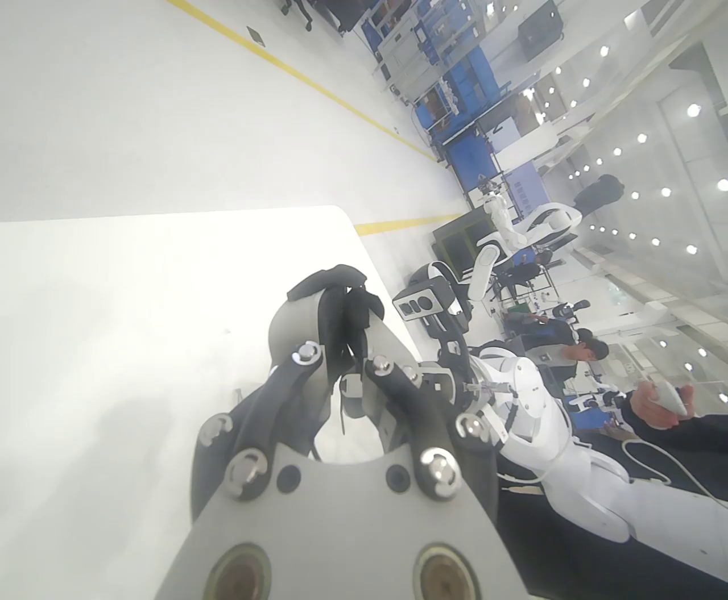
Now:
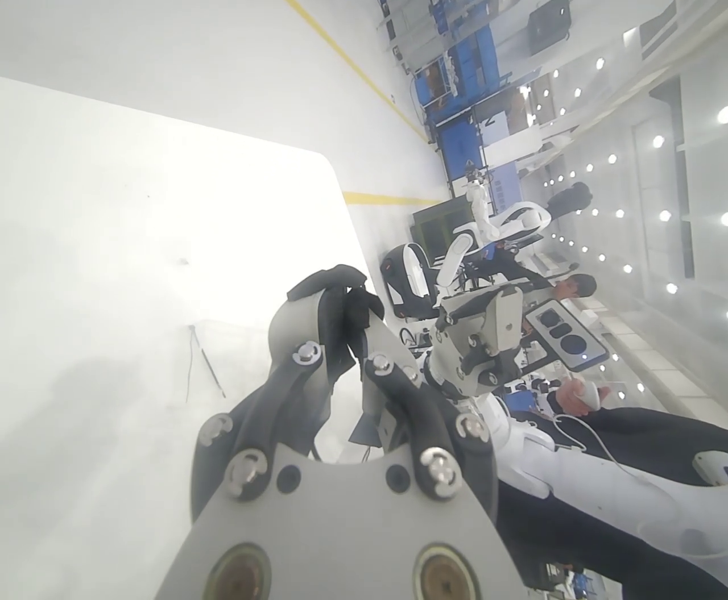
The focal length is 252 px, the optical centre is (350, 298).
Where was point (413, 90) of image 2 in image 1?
[415, 117]
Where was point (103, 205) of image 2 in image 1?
[163, 299]
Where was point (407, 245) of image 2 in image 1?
[431, 264]
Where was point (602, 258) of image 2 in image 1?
[655, 242]
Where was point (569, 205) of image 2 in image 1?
[599, 199]
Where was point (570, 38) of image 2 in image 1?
[566, 37]
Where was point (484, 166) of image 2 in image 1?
[499, 171]
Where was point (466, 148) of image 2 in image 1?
[477, 158]
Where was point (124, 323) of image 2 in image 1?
[184, 397]
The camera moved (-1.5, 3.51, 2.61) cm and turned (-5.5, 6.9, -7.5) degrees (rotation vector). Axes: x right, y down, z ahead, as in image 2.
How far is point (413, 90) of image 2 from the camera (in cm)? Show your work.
In image 1: (415, 117)
Lens distortion: small
Corrected for the turn = (415, 117) rotated by (5.5, -6.9, 7.5) degrees = (413, 93)
Disparity in y = 93 - 90 = 3 px, too small to triangulate
Depth ~ 522.3 cm
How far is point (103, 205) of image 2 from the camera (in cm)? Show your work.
In image 1: (163, 299)
Lens distortion: small
Corrected for the turn = (163, 299) rotated by (5.5, -6.9, 7.5) degrees = (112, 244)
Disparity in y = 244 - 205 = 39 px
Pixels from centre = 244 - 298 = -54 px
Depth = (focal length * move down - pixels from centre * move ahead) / disparity = (252 * 3.51 - (-54) * 2.61) / 39 = (884.52 - (-140.94)) / 39 = 1025.46 / 39 = 26.3 cm
